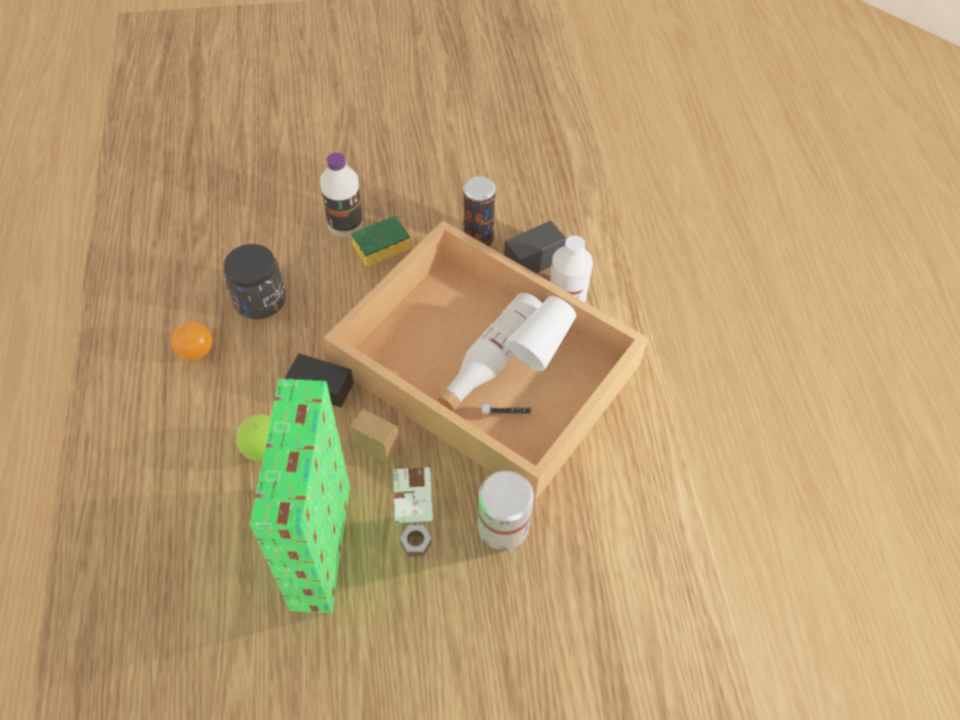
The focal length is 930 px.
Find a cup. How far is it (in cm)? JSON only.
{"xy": [541, 333], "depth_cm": 140.9}
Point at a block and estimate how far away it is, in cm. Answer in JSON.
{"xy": [323, 371], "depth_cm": 143.9}
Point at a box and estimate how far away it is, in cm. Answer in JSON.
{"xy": [302, 496], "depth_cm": 104.9}
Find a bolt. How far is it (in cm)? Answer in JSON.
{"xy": [503, 410], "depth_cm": 143.6}
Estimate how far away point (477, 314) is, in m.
1.55
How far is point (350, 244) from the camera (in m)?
1.64
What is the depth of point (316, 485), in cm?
110.7
